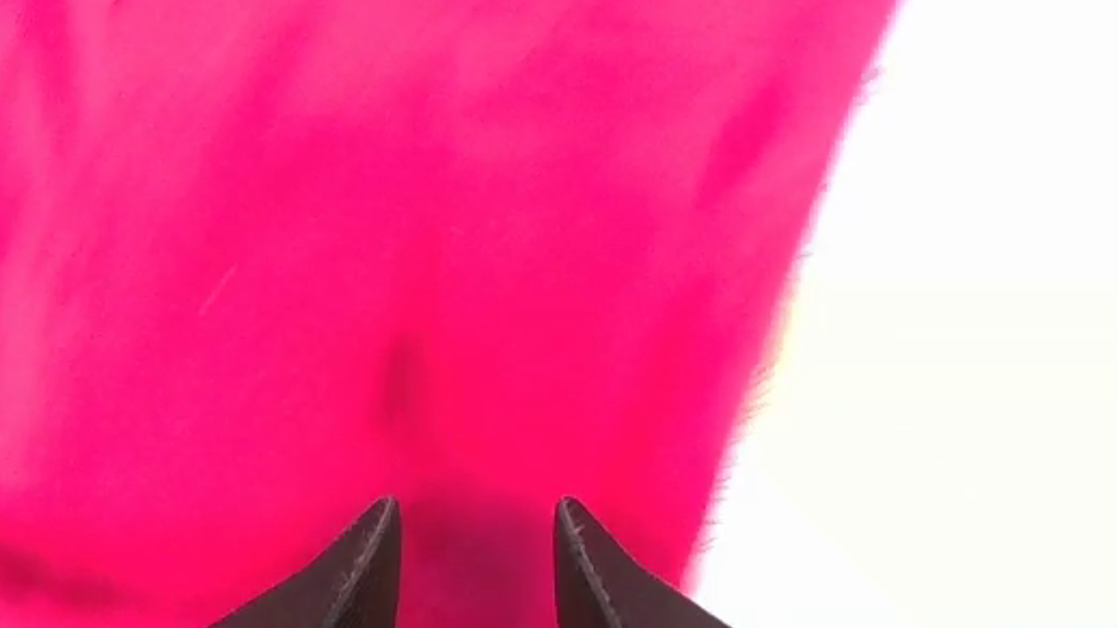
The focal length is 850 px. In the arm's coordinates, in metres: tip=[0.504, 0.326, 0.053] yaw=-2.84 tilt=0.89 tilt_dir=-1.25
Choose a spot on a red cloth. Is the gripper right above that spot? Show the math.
Red cloth: at (234, 210)
Where the gripper would land: (482, 497)
Offset right in the image ≈ -0.058 m
Offset up in the image ≈ 0.066 m
Image right, in the arm's axes = (cos(yaw), sin(yaw)) = (cos(-2.84), sin(-2.84)) = (-0.955, -0.297)
Image up, in the arm's axes = (-sin(yaw), cos(yaw)) = (0.297, -0.955)
Move = offset right × image right + offset up × image up = -0.058 × (-0.955, -0.297) + 0.066 × (0.297, -0.955) = (0.075, -0.046) m
Goal = tip + move = (0.504, 0.326) + (0.075, -0.046) = (0.579, 0.280) m
Distance to move = √(0.075² + (-0.046)²) = 0.088 m
Lined up (within 0.02 m)? 0.088 ≥ 0.02, so no
